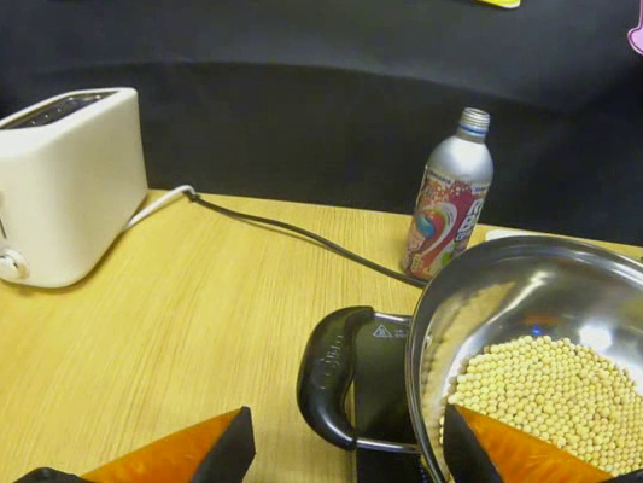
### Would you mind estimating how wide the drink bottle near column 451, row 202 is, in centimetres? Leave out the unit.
5.9

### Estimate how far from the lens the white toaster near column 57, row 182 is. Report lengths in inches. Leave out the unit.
9.0

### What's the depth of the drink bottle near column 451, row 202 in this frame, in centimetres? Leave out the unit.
31.9

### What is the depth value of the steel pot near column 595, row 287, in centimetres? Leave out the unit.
24.8

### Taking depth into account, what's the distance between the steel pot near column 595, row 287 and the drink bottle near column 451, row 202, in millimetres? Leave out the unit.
143

